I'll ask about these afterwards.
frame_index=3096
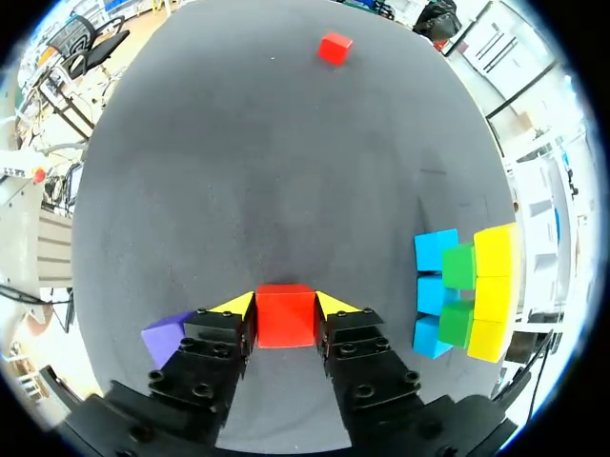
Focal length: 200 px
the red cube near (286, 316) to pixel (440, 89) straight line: 39.0cm
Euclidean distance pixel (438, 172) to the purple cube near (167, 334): 26.2cm
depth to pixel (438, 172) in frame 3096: 16.7cm
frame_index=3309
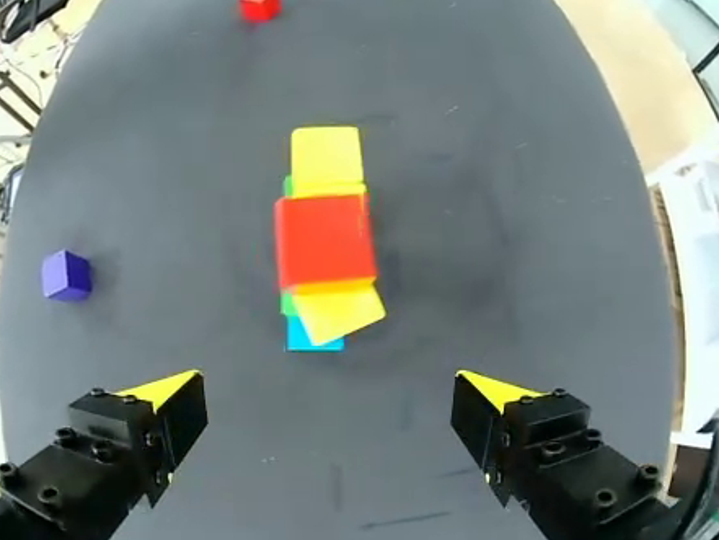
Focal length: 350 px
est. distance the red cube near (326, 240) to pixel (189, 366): 16.1cm
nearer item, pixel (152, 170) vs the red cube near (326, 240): the red cube near (326, 240)
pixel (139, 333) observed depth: 20.8cm
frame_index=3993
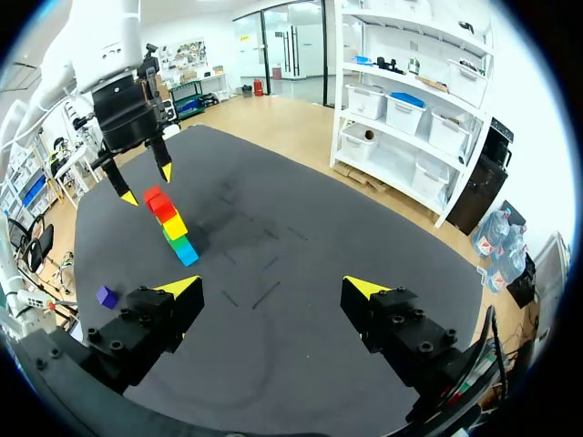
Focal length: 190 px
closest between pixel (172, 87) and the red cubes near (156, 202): the red cubes near (156, 202)
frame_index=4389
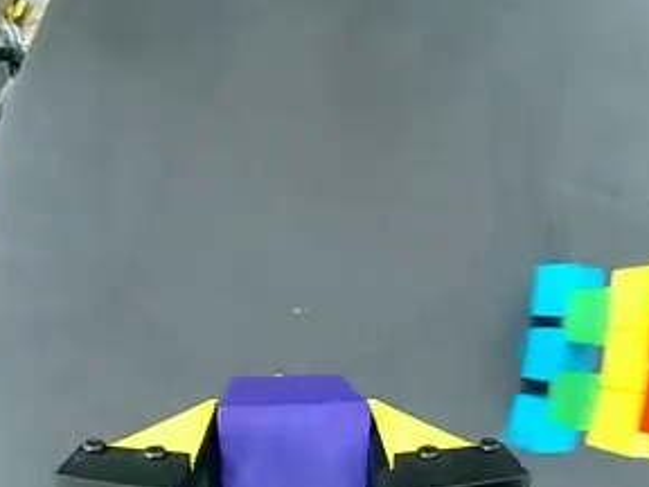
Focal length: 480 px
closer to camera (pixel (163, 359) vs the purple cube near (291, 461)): the purple cube near (291, 461)
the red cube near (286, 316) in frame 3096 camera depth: 9.8cm
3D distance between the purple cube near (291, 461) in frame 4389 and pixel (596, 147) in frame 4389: 29.1cm
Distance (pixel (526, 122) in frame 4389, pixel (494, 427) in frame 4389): 18.3cm
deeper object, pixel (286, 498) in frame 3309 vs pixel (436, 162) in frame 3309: pixel (436, 162) in frame 3309
